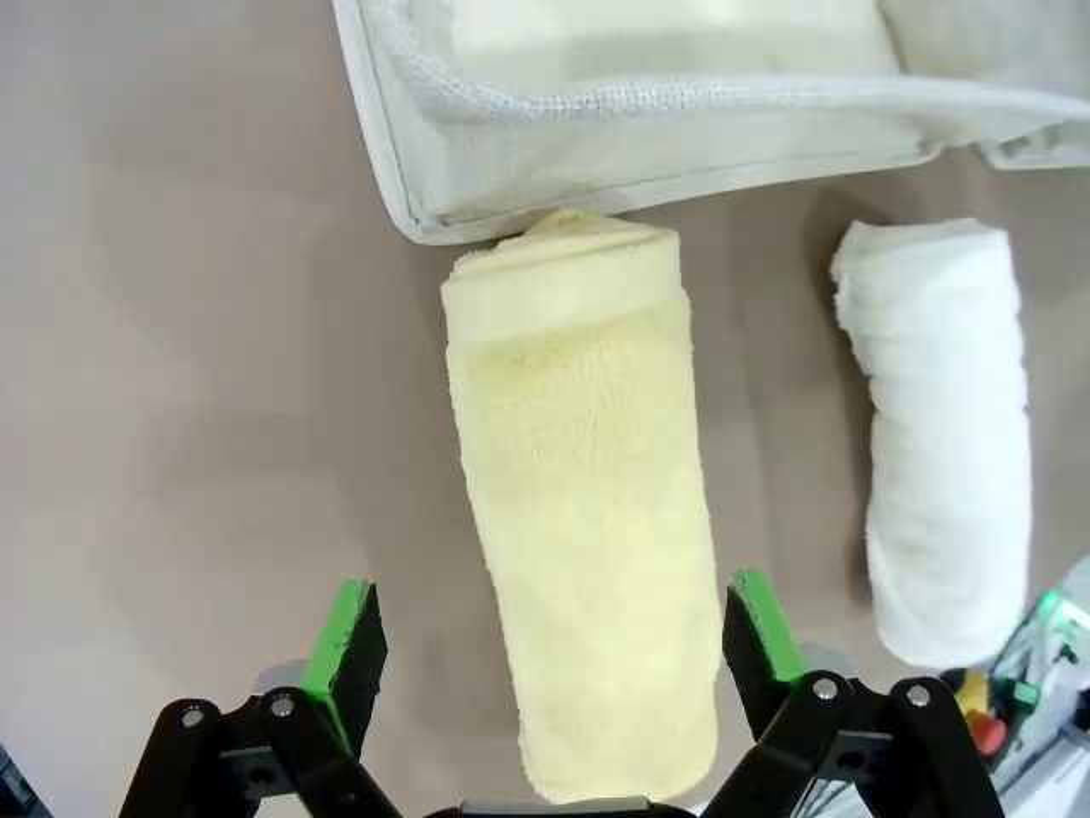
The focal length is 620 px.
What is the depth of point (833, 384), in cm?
27.0
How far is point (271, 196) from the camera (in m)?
0.207
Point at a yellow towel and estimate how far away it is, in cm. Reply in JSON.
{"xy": [569, 353], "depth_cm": 17.3}
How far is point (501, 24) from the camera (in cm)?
20.9
